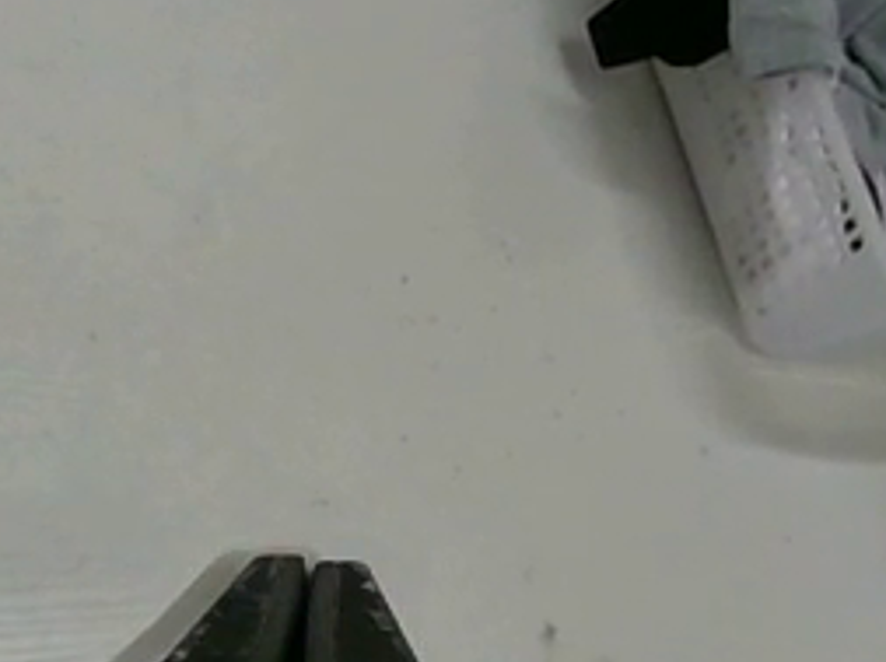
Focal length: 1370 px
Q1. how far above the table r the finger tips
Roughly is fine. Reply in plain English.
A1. The drop is 25 centimetres.

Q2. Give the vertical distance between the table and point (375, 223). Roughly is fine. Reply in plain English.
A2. It's 0 centimetres up.

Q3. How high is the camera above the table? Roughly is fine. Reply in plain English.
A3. The camera is at 37 centimetres.

